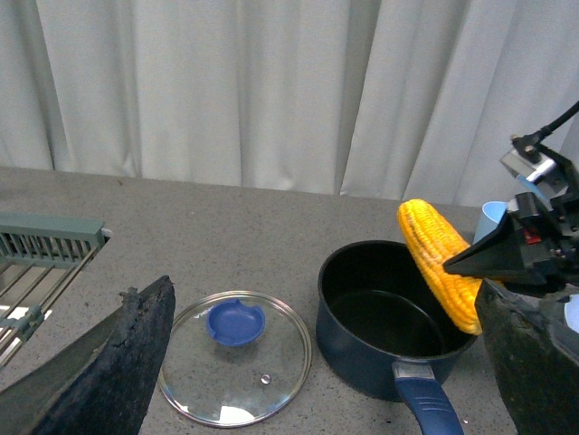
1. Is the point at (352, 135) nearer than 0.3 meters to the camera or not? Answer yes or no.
no
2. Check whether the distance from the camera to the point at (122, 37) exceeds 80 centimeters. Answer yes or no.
no
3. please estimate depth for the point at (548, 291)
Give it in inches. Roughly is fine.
11 inches
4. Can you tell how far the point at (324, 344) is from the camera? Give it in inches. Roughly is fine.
15 inches
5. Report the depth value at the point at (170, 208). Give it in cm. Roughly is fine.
65 centimeters
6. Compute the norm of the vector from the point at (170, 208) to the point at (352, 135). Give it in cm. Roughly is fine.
35 centimeters
